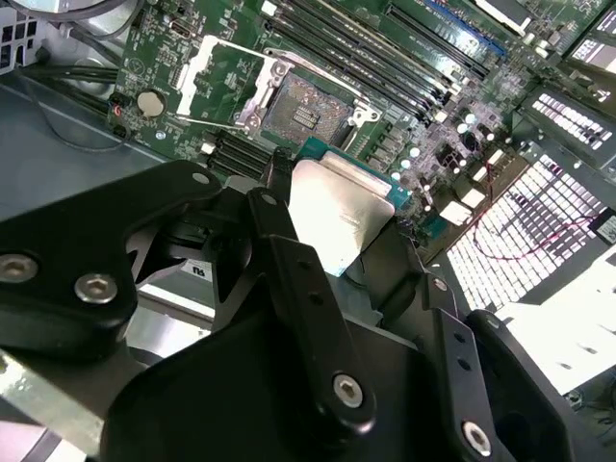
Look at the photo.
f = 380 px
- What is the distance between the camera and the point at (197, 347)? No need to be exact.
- 7 centimetres
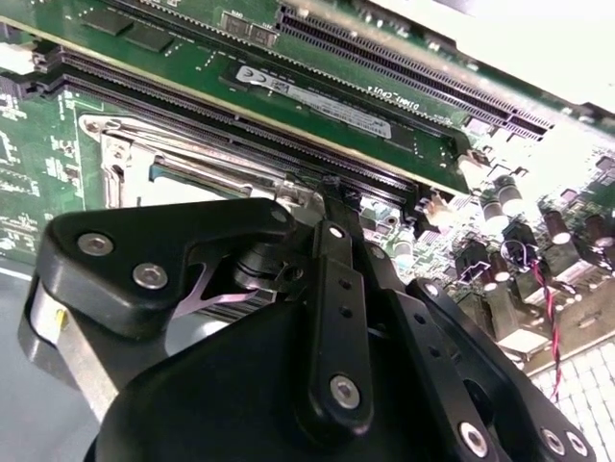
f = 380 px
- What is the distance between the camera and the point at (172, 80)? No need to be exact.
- 9 centimetres
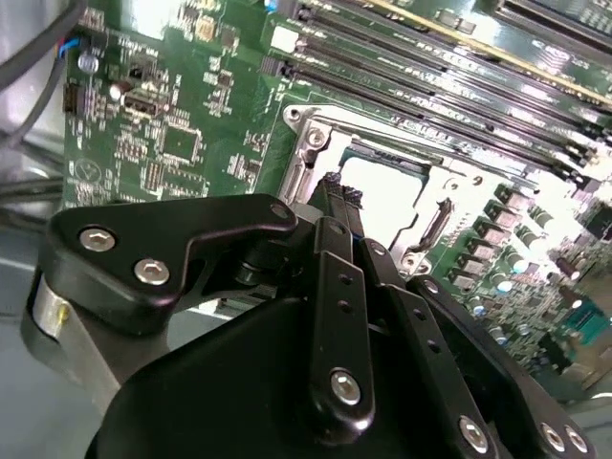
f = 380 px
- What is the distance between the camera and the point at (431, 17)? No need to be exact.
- 15 centimetres
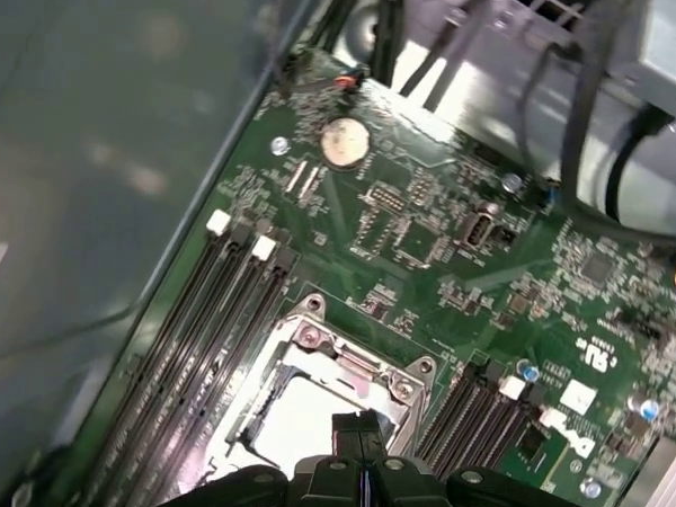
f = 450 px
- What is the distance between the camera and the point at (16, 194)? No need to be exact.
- 8 centimetres
